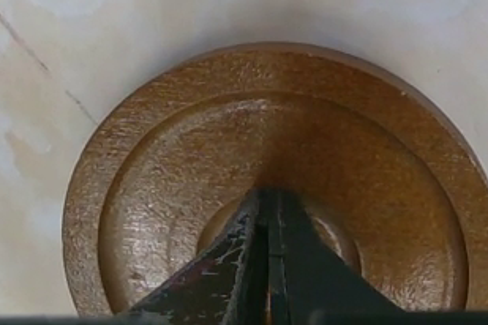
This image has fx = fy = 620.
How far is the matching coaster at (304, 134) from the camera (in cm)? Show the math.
True size ≈ 9.8 cm
Edges: (72, 180), (484, 174)
Apparent size = √((484 - 72)² + (180 - 174)²) = 412 px
Depth = focal length × true size / apparent size = 620 × 9.8 / 412 = 14.7 cm
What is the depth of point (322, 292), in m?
0.083
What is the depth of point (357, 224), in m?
0.145
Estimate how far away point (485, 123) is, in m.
0.142
